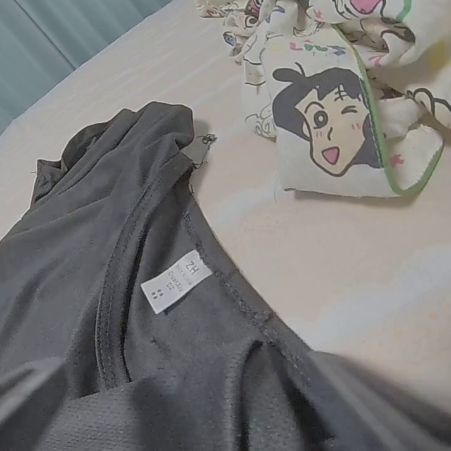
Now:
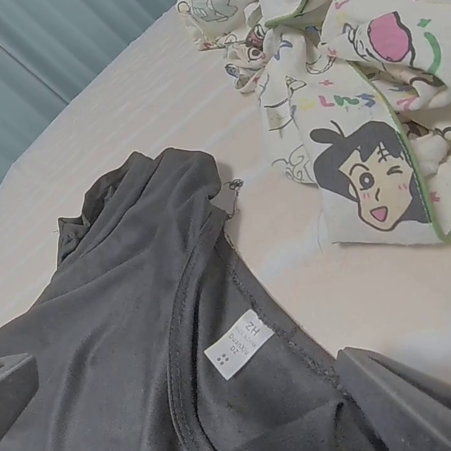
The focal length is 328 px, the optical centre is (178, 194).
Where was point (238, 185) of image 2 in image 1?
[211, 140]
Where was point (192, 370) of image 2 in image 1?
[126, 302]
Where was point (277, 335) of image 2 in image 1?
[214, 275]
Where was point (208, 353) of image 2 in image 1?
[144, 287]
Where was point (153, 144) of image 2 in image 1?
[142, 102]
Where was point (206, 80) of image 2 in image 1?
[206, 50]
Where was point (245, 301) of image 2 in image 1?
[191, 242]
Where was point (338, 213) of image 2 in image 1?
[291, 153]
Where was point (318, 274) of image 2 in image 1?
[268, 222]
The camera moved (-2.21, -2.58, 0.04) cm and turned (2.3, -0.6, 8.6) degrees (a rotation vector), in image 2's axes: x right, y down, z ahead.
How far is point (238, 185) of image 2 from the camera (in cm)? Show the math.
In image 1: (211, 140)
Lens distortion: small
Corrected for the turn = (211, 140) rotated by (-2.3, 0.6, -8.6) degrees = (207, 149)
Parallax in y = 149 - 185 = -36 px
Pixels from centre = 149 - 194 = -45 px
Depth = (focal length × move down - pixels from centre × move ahead) / parallax = (328 × (-2.58) - (-45) × 0.04) / (-36) = (-846.24 - (-1.8)) / (-36) = -844.44 / (-36) = 23.5 cm
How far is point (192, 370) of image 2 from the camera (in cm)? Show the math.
In image 1: (126, 302)
Lens distortion: too large to triangulate
Depth by eye ≈ 15.0 cm
